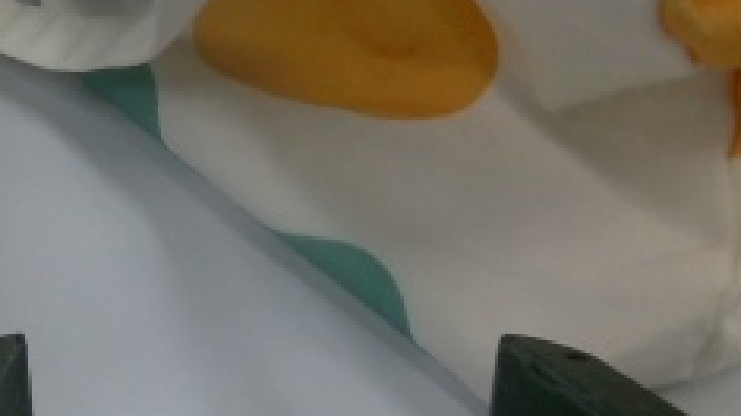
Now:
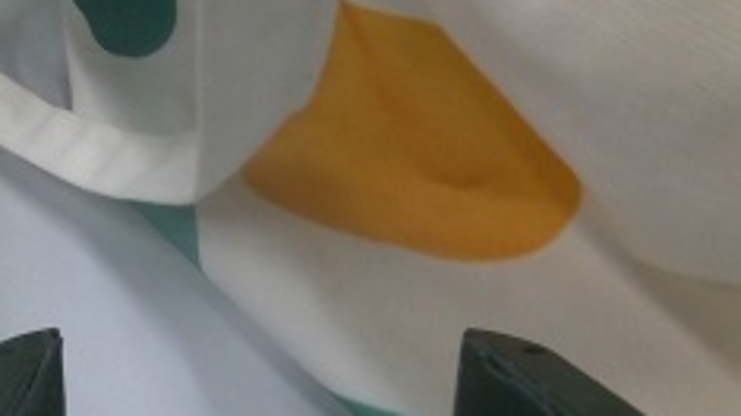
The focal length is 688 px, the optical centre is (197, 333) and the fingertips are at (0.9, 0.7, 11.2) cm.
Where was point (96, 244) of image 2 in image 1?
[66, 131]
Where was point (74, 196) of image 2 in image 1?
[44, 88]
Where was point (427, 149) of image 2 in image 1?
[365, 22]
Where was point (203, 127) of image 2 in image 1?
[159, 2]
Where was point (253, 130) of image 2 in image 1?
out of view
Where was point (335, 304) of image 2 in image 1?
[284, 160]
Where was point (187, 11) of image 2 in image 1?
out of view
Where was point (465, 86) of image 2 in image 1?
out of view
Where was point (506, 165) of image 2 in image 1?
[434, 35]
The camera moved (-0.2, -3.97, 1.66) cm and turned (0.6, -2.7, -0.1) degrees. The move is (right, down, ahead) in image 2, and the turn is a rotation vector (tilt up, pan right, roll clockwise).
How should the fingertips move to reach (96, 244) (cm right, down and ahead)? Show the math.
In image 1: (66, 131)
Lens distortion: small
Without the rotation = (66, 131) rotated by (-0.6, 2.7, 0.1) degrees = (100, 140)
Shift in y = 140 − 244 = -104 px
Pixels from centre = 140 − 333 = -193 px
Depth = (focal length × move down − pixels from centre × move ahead) / shift = (688 × (-3.97) − (-193) × 1.66) / (-104) = (-2731.36 − (-320.38)) / (-104) = -2410.98 / (-104) = 23.2 cm
Right of the camera = (x − centre x) × depth / focal length = (96 − 197) × 23.2 / 688 = -3.4 cm
Down from the camera = (y − centre y) × depth / focal length = (244 − 333) × 23.2 / 688 = -3.0 cm
Offset = (right, down, depth) − fingertips = (-3.4, -3.0, 23.2) − (0.9, 0.7, 11.2) = (-4.3, -3.7, 12.0) cm
Between the fingers? no
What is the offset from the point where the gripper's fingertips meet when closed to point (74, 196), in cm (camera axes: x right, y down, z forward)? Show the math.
In image 1: (44, 88)
Lens distortion: small
Without the rotation = (44, 88) rotated by (-0.6, 2.7, 0.1) degrees = (79, 98)
Shift in y = 98 − 196 = -98 px
Pixels from centre = 98 − 333 = -235 px
Depth = (focal length × move down − pixels from centre × move ahead) / shift = (688 × (-3.97) − (-235) × 1.66) / (-98) = (-2731.36 − (-390.1)) / (-98) = -2341.26 / (-98) = 23.9 cm
Right of the camera = (x − centre x) × depth / focal length = (74 − 197) × 23.9 / 688 = -4.3 cm
Down from the camera = (y − centre y) × depth / focal length = (196 − 333) × 23.9 / 688 = -4.8 cm
Offset = (right, down, depth) − fingertips = (-4.3, -4.8, 23.9) − (0.9, 0.7, 11.2) = (-5.2, -5.5, 12.7) cm
Between the fingers? no
